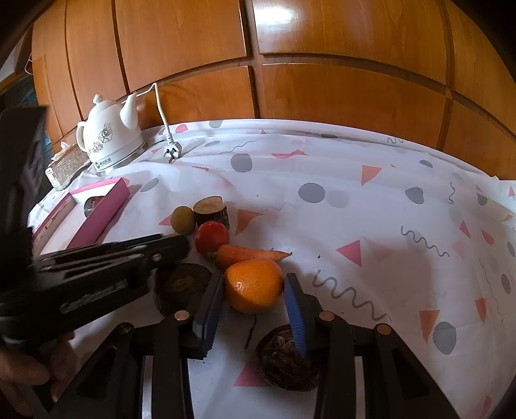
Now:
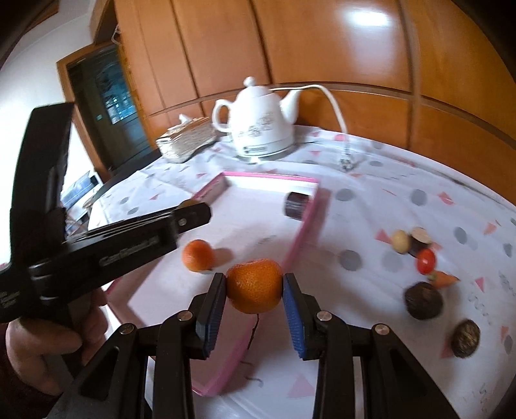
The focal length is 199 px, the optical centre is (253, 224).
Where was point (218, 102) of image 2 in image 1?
[79, 124]
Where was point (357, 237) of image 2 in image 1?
[140, 227]
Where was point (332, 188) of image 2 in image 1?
[143, 182]
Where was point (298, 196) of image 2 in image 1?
[92, 199]
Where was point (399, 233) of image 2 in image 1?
[176, 211]
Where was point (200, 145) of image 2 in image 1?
[78, 168]
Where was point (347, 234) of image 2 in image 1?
[132, 226]
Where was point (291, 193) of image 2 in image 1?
[89, 198]
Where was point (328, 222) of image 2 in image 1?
[122, 217]
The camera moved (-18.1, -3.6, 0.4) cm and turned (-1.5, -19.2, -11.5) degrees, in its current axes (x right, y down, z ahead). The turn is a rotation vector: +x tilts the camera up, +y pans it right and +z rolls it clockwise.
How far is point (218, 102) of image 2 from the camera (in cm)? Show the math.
Same point in image 1: (79, 124)
Lens distortion: too large to triangulate
Estimated depth ≈ 41.7 cm
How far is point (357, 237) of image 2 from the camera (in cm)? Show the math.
Same point in image 1: (140, 227)
Lens distortion: too large to triangulate
Estimated depth ≈ 22.1 cm
